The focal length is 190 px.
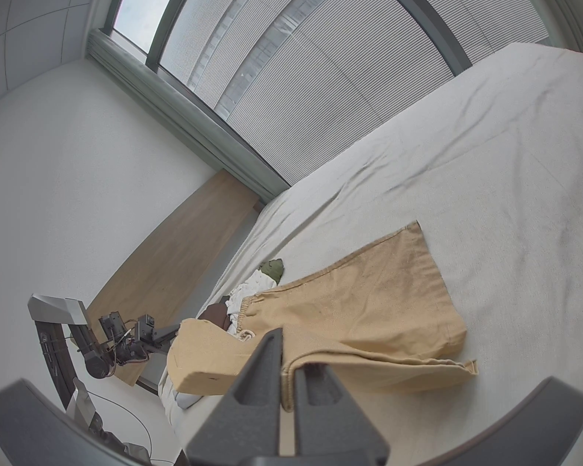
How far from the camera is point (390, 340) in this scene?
191mm

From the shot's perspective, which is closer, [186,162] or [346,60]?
[346,60]

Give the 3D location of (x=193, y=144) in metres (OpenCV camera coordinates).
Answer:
(-0.776, -0.701, 1.328)

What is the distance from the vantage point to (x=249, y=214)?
1500mm

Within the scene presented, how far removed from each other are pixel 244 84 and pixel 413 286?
1452mm

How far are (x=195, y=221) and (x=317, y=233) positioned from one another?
889 millimetres

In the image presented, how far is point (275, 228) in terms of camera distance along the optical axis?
938mm

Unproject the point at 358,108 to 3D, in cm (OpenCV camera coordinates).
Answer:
(40.3, -73.6, 98.1)

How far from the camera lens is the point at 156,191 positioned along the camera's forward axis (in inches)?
43.07

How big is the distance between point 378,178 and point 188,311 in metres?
1.086

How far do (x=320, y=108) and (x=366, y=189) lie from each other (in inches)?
32.51

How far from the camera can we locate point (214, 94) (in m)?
1.172

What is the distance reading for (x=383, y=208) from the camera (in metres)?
0.431

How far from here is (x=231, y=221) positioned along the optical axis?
1311 millimetres

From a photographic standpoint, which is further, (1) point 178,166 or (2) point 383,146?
(1) point 178,166

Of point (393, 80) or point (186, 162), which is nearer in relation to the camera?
point (393, 80)

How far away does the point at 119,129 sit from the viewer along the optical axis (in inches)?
39.46

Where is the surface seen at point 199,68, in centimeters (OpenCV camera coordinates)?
(-66.4, -120.9, 104.3)

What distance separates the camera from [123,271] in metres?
0.784

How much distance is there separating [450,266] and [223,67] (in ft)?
5.190

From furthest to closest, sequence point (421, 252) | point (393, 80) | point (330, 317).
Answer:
point (393, 80) > point (330, 317) > point (421, 252)

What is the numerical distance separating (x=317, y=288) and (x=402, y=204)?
10.38 inches

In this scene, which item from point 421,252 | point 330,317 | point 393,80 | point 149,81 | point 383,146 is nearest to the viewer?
point 421,252
